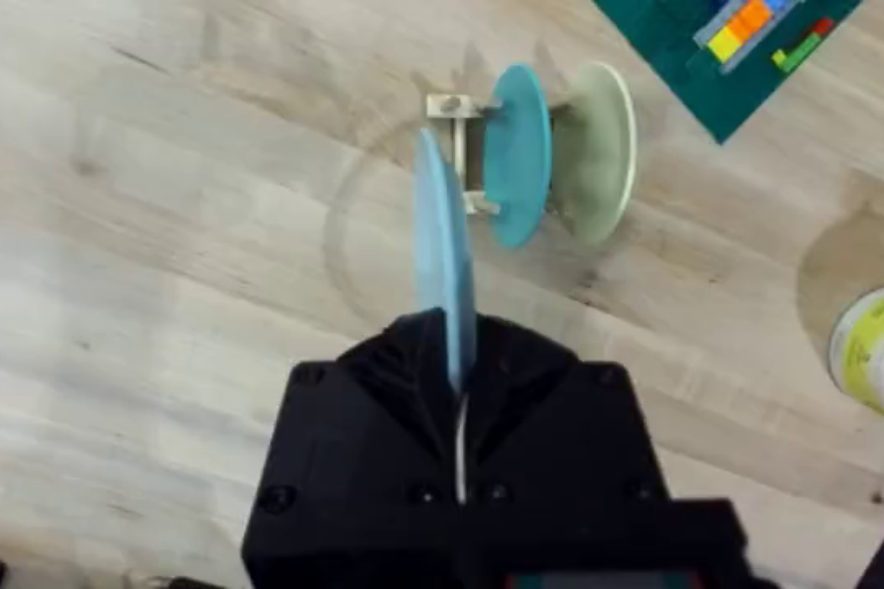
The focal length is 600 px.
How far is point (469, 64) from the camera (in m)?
0.429
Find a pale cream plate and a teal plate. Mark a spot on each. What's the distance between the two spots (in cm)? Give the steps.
Pale cream plate: pixel (598, 149), depth ≈ 37.8 cm
Teal plate: pixel (521, 151), depth ≈ 36.5 cm
Gap in the image plane ≈ 5.0 cm
Depth gap = 37.8 − 36.5 = 1.3 cm
Distance = √(gap in the image plane² + depth gap²) = √(5.0² + 1.3²) = 5.2 cm
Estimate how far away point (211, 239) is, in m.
0.438
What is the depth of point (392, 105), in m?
0.429
